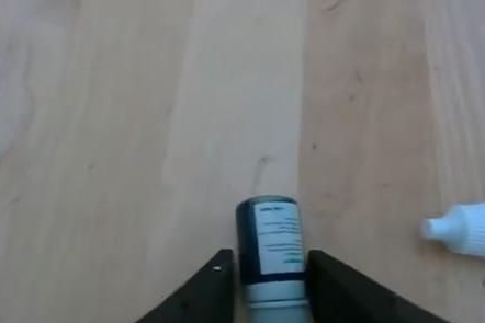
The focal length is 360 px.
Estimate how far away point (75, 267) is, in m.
0.097
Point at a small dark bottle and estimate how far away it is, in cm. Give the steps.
Position in the image: (269, 246)
Opposite edges: (243, 290), (305, 286)
Size in pixels = sqrt((305 - 243)**2 + (290 - 286)**2) = 62 px
True size ~ 1.6 cm
Depth = focal length * true size / size in pixels = 360 * 1.6 / 62 = 9.3 cm
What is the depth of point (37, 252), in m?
0.098
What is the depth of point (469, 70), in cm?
11.2
